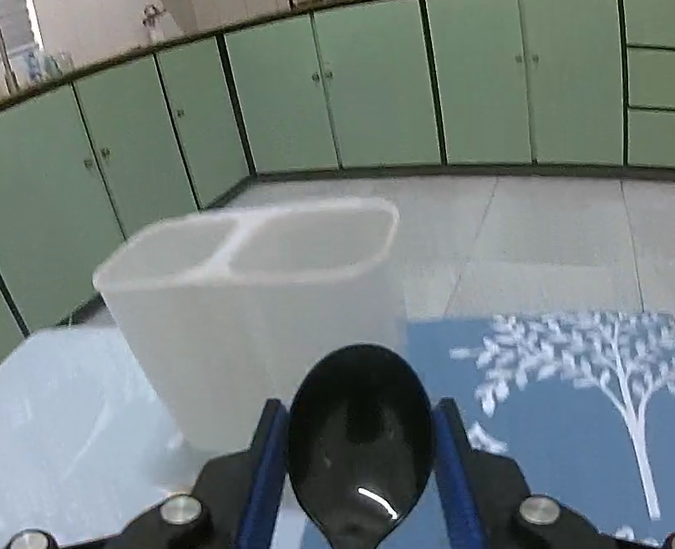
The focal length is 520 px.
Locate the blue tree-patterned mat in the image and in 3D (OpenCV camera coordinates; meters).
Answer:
(610, 413), at (0.150, 0.076, 0.247)

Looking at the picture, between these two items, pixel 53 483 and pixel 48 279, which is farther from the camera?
pixel 48 279

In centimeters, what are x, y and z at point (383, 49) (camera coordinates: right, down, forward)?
(17.0, -87.8, 186.1)

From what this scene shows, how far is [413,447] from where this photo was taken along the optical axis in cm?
10.7

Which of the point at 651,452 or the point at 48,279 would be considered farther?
the point at 48,279

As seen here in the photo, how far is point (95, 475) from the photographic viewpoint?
281 millimetres

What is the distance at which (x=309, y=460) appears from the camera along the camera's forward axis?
0.11 meters

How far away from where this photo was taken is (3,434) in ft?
1.08

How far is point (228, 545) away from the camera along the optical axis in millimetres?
69

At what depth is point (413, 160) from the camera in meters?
2.07

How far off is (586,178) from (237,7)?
6.660 ft

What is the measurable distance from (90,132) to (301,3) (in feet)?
3.78

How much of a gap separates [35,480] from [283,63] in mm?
2062

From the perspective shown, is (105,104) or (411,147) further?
(411,147)

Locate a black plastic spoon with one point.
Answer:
(359, 438)

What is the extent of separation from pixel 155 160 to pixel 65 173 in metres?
0.43

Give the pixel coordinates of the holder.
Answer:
(259, 279)

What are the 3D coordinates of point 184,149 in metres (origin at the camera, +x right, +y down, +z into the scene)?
(-0.622, -0.505, 1.972)

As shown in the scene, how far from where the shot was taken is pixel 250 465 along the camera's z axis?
0.295 ft

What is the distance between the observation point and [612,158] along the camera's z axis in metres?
1.70
